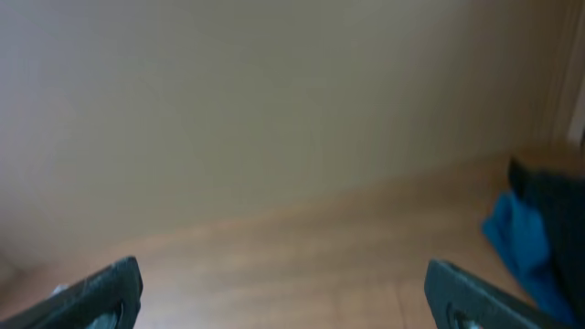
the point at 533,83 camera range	0.62 m.
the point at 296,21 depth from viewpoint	0.56 m.
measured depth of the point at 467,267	0.50 m.
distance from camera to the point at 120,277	0.08 m.
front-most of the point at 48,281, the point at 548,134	The point at 548,134.
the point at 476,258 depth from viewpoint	0.51 m.
